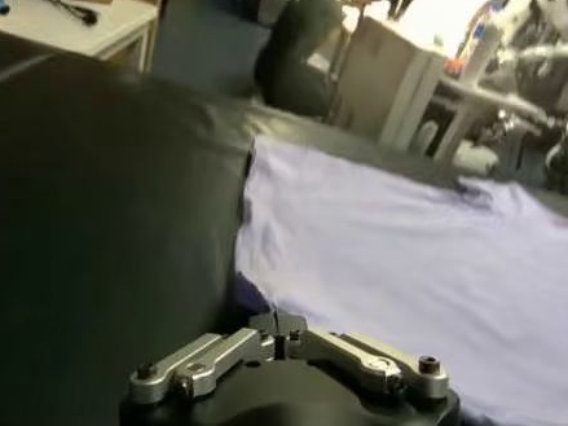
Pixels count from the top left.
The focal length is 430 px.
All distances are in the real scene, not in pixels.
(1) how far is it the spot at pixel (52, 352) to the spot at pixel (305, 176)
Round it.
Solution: 36 cm
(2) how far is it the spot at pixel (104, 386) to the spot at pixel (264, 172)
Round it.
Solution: 32 cm
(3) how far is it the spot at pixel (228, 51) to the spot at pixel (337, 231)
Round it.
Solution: 425 cm
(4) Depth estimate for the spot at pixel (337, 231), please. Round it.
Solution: 45 cm
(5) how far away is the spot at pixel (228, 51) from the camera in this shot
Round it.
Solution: 431 cm
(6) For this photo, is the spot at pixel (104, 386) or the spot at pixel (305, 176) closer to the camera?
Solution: The spot at pixel (104, 386)
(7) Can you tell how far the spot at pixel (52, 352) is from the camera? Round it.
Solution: 24 cm
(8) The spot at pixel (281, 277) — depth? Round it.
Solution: 36 cm
